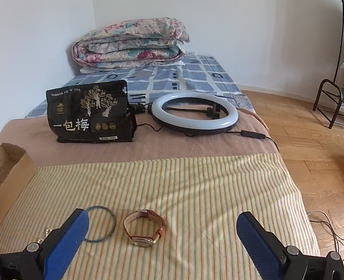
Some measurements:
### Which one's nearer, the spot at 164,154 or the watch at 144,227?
The watch at 144,227

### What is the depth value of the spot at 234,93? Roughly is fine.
0.71m

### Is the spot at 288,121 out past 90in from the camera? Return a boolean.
False

